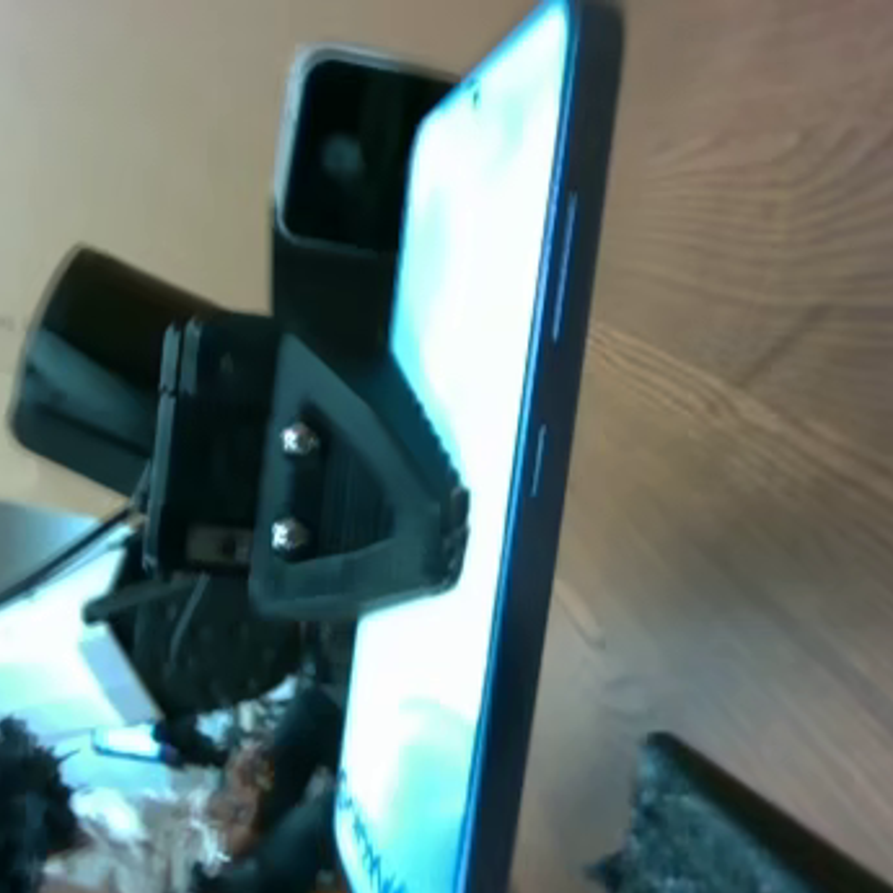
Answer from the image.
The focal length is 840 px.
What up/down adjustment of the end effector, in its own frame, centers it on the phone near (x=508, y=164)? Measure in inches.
up by 2.4 in

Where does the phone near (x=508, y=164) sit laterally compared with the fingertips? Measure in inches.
right by 0.9 in

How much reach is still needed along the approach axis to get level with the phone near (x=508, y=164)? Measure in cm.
5.0 cm

